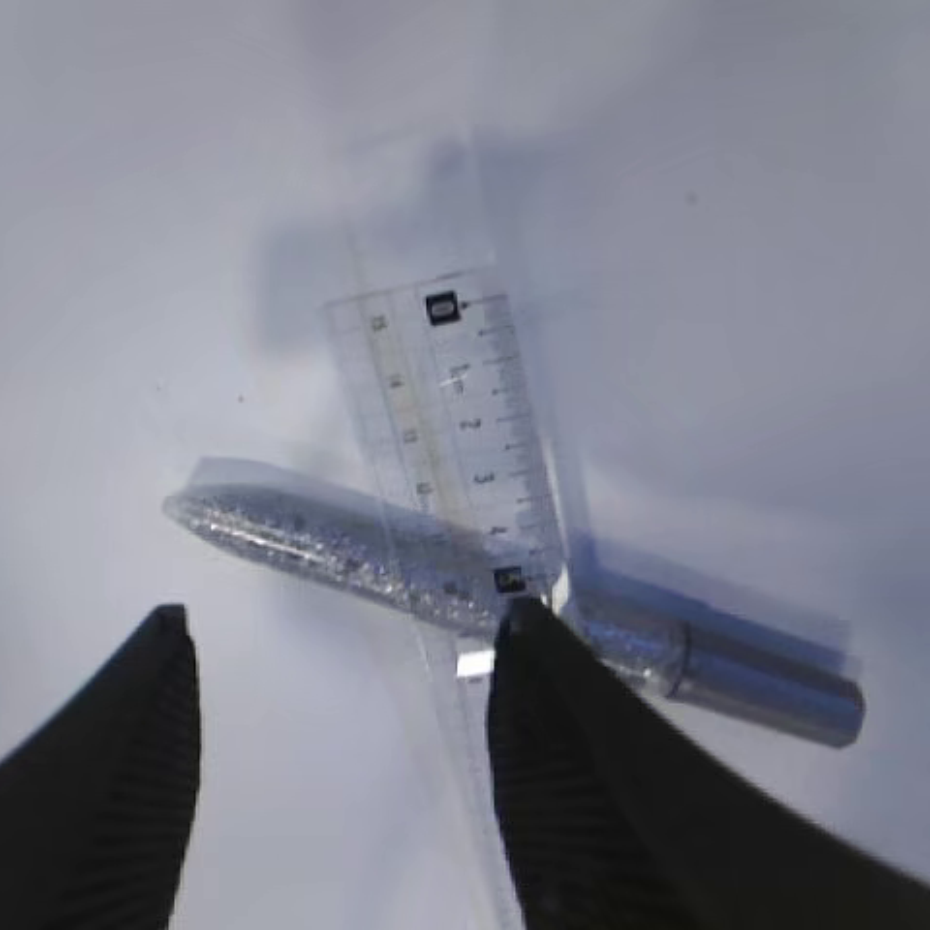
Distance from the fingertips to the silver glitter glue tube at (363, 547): 6.3 cm.
